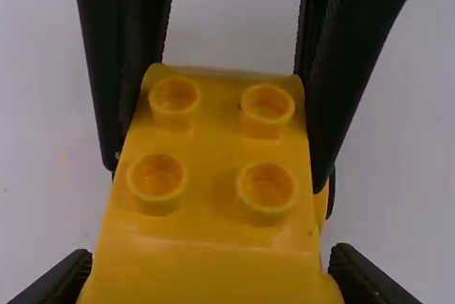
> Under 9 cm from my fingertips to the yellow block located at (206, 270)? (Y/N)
Y.
